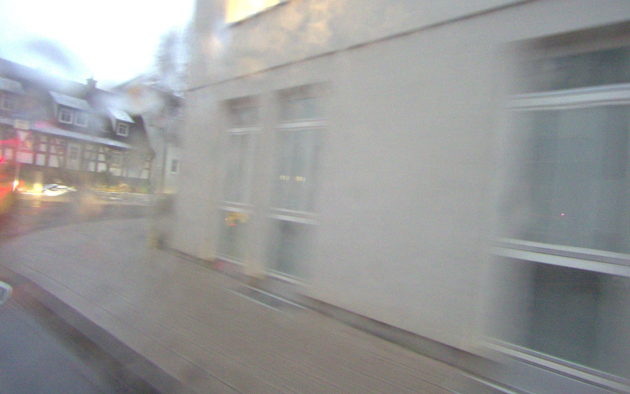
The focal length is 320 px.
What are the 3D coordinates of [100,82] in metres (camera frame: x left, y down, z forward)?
(4.00, -2.19, 6.01)

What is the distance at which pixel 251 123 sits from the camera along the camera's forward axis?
17.5 ft

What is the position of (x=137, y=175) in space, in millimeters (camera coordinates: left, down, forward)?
(16173, -2664, 29329)

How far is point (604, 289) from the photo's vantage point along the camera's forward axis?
271 cm

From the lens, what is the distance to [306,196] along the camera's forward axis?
188 inches

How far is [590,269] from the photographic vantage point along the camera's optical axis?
259cm

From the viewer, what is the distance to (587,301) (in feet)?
9.14

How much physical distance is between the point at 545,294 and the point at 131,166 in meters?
32.1

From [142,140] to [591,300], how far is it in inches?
1339

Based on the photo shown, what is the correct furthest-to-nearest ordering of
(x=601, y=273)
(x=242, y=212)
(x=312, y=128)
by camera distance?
(x=242, y=212)
(x=312, y=128)
(x=601, y=273)

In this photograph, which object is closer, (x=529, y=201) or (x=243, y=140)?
(x=529, y=201)

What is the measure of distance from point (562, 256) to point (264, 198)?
3.57 metres

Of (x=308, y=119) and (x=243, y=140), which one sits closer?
(x=308, y=119)

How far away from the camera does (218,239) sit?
5.65m

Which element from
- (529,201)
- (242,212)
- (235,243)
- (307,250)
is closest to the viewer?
(529,201)

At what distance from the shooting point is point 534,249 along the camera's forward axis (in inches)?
112

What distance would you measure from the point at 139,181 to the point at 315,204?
30078 mm

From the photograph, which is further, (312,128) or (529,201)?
(312,128)

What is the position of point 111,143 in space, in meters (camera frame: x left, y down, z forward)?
(17.20, -4.99, 27.21)

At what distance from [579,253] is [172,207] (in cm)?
719

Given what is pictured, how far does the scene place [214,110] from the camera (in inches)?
223

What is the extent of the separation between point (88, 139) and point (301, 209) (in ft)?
92.4

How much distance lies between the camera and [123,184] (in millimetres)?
31383
